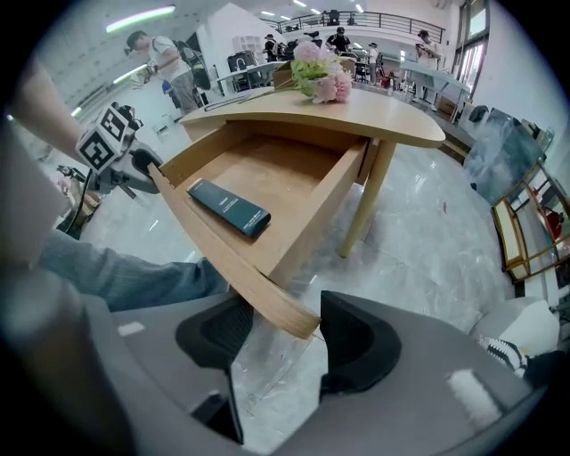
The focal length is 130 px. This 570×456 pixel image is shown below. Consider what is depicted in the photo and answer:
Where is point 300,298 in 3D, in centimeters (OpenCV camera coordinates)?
(4.9, 25.2, 42.9)

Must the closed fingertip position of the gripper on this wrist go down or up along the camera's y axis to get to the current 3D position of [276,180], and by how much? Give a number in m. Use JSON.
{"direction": "up", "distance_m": 0.120}

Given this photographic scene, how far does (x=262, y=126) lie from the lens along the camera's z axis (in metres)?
0.316

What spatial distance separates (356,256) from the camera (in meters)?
0.482

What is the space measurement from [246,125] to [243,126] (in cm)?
1.0

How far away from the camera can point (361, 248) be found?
0.494 m

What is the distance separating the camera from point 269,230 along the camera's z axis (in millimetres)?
151

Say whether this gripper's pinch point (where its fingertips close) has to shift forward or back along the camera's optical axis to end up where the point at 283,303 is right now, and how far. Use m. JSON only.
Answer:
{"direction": "back", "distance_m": 0.034}

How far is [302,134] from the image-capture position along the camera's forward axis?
0.273 metres

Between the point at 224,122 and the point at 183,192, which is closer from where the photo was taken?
the point at 183,192

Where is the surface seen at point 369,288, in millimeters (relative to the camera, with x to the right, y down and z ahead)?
(298, 225, 415)

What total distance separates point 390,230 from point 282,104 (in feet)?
2.036

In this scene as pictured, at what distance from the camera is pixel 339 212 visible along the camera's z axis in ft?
1.937

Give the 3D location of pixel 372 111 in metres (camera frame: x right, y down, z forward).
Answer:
(0.144, -0.191, 0.161)

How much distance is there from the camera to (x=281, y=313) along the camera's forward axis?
7.0 centimetres

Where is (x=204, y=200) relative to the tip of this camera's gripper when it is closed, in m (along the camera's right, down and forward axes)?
(-0.121, -0.092, 0.084)

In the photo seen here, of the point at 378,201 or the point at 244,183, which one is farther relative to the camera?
the point at 378,201

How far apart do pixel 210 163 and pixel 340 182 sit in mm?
318

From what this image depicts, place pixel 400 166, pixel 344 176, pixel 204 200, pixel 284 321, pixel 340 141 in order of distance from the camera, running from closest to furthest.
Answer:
1. pixel 284 321
2. pixel 344 176
3. pixel 204 200
4. pixel 340 141
5. pixel 400 166

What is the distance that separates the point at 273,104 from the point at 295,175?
17.0 centimetres

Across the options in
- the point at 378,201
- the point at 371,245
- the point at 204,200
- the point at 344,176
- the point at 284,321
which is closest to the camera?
the point at 284,321

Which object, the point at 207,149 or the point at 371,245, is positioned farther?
the point at 371,245

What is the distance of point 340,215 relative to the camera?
0.583m

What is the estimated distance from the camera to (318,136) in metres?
0.254

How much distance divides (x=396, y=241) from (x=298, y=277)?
449 millimetres

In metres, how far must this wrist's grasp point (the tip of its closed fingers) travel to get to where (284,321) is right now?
0.039

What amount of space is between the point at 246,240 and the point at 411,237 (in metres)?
0.705
